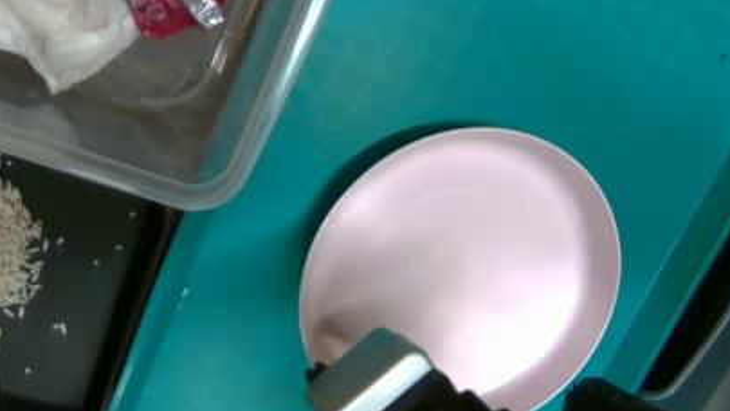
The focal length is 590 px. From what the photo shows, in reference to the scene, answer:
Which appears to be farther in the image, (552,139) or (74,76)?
(552,139)

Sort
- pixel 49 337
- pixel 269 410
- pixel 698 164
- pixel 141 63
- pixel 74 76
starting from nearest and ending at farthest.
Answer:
pixel 74 76 → pixel 141 63 → pixel 49 337 → pixel 269 410 → pixel 698 164

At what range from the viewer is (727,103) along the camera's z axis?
0.373 meters

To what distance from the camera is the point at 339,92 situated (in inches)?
12.12

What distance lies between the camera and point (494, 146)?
0.335 meters

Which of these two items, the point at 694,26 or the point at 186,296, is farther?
the point at 694,26

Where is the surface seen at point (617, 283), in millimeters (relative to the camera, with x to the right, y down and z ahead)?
(149, 47, 373)

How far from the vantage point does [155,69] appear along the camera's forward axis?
0.276 meters

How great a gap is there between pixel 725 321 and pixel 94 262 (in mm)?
363

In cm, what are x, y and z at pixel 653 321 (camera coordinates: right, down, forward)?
(17.9, 7.3, 39.5)

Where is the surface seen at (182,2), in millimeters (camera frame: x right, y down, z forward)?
(-82, -92, 254)

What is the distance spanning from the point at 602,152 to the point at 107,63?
0.916 feet

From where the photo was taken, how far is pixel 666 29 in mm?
350

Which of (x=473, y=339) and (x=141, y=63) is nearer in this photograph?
(x=141, y=63)

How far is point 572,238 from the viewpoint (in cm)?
36.6

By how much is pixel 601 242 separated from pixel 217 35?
250 millimetres

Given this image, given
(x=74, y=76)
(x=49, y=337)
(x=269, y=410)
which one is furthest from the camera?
(x=269, y=410)

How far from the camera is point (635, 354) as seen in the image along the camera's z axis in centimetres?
39.8

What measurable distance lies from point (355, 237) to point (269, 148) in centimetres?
6.9

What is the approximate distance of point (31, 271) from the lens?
11.34 inches

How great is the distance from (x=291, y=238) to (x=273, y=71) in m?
0.140

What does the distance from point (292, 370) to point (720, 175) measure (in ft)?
0.931

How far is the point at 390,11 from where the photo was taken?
304 millimetres
